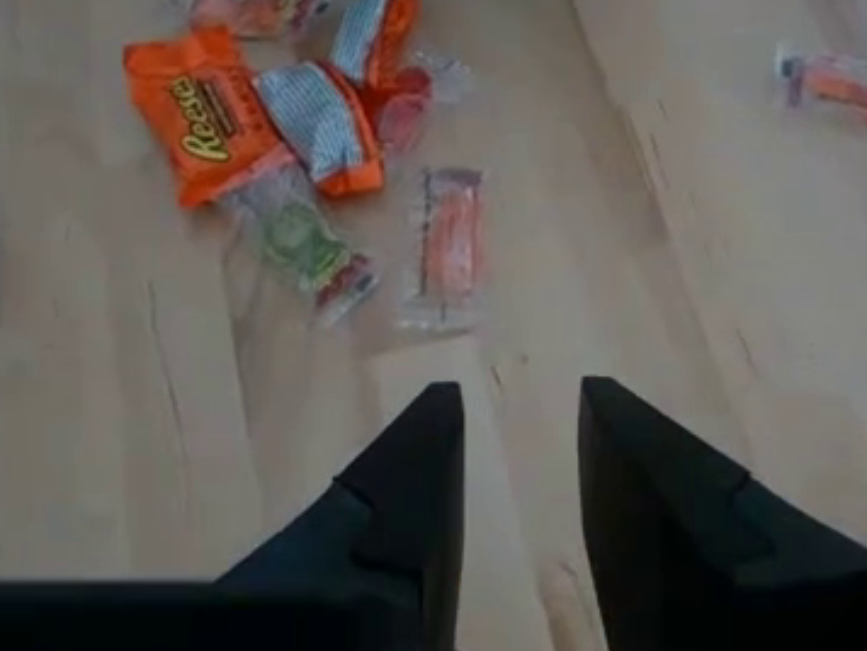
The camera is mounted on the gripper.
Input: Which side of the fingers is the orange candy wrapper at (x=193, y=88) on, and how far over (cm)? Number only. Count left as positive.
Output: 11.4
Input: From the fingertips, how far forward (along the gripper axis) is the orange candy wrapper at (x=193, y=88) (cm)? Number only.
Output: 25.5
